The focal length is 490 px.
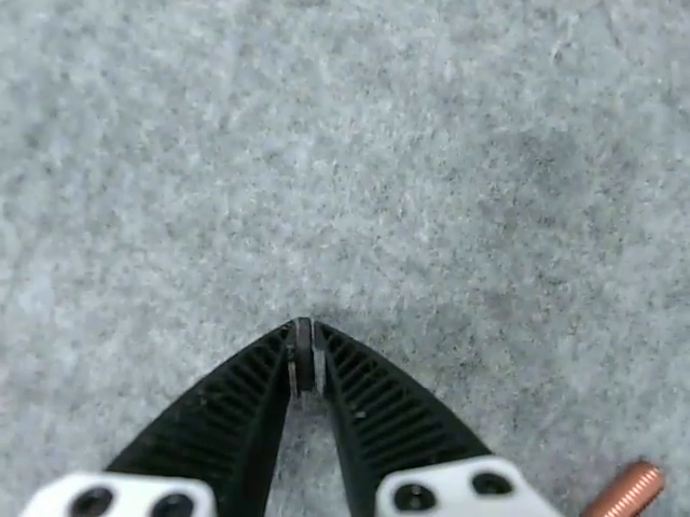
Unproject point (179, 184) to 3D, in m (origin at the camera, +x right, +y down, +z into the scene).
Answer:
(-0.039, -0.018, 0.126)

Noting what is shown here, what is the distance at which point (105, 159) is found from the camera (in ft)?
0.406

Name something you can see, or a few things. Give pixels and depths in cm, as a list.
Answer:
- grey carpet (325, 129): 13.2 cm

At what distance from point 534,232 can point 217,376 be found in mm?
94

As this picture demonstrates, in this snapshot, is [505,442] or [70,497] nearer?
[70,497]

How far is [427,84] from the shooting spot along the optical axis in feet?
0.448

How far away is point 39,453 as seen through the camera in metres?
0.118

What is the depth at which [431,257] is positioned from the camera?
0.135 m

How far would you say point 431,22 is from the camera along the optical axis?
13.8cm

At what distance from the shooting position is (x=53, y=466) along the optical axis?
0.387 ft

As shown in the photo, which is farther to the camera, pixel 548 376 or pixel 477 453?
pixel 548 376

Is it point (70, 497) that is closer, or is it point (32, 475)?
point (70, 497)

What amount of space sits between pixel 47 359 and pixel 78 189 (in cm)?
4.2

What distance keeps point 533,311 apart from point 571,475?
4.5 cm

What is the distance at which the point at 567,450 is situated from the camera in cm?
13.4

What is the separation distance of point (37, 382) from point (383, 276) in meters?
0.090

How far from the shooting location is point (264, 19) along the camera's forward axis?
0.429ft

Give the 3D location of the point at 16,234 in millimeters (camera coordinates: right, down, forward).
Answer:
(-77, -5, 120)
